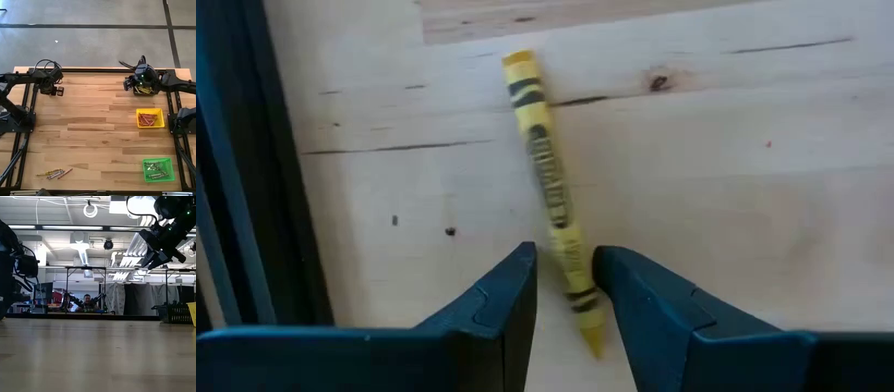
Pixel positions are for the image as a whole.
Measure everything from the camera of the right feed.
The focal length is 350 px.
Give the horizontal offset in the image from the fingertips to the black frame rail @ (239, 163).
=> Left: 96 mm.
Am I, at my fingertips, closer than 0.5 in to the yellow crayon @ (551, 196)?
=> No.
